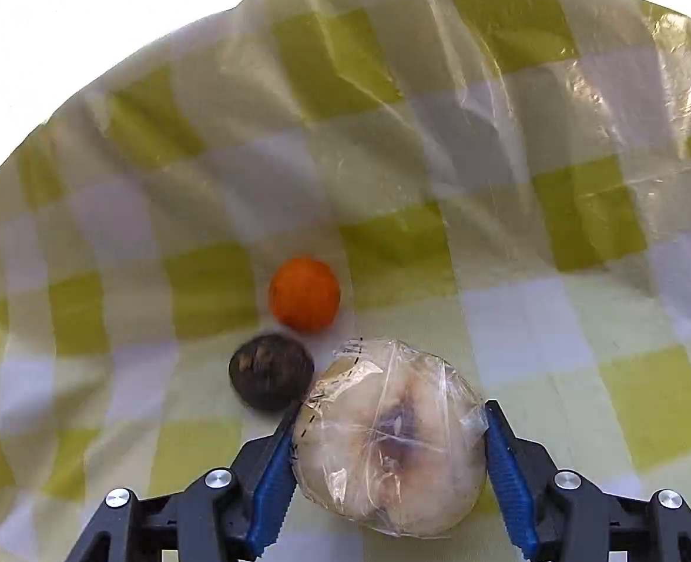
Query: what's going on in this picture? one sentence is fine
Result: a gripper with blue pads is around a pale round item in clear plastic, next to a small orange ball-shaped item and a dark wrinkled one on a green and white checked cloth.
Query: Range to the checked tablecloth at pixel (660,400), in millimetres?
Result: 113
Query: Give the depth of the small dark wrinkled fruit at pixel (271,371) relative to the camera. Report lengths in millimetres.
Result: 162
Query: At what distance from the camera does the orange at pixel (305,294) appear, in millimetres?
Result: 187
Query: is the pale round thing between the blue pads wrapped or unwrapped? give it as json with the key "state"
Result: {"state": "wrapped"}
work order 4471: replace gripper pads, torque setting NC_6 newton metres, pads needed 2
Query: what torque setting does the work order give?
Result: the torque setting is NC_6 newton metres.
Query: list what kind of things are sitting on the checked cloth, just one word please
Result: fruit
